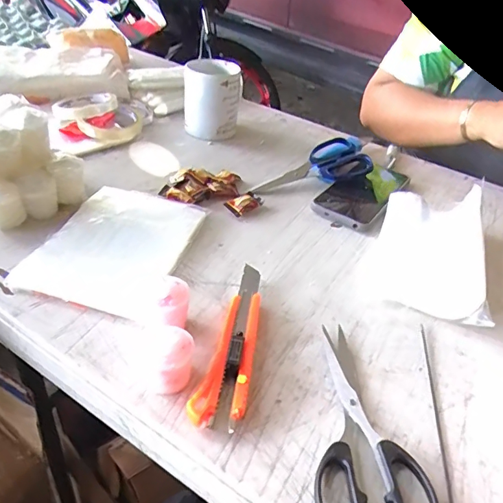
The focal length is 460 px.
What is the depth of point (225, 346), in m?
0.381
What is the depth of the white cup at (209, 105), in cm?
68.1
